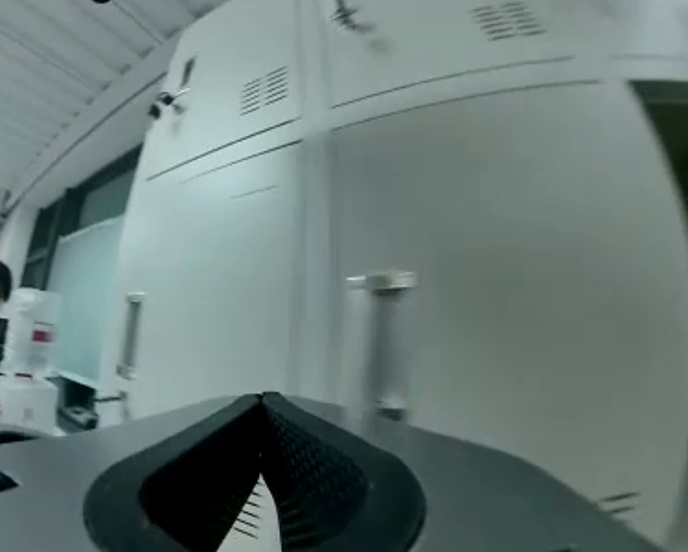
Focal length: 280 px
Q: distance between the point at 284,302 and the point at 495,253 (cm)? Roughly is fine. The distance from the point at 284,302 to the point at 495,253 is 16 centimeters.
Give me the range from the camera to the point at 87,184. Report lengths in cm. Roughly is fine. The distance from the camera to the point at 87,184 is 187 centimeters.
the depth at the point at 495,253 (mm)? Relative to the camera, the point at 495,253 sits at a depth of 190 millimeters.
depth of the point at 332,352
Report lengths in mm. The camera is separated from the point at 332,352 by 205 millimeters.
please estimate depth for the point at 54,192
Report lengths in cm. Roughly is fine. Looking through the camera, the point at 54,192 is about 187 centimeters away.
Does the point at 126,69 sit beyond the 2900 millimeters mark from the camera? no
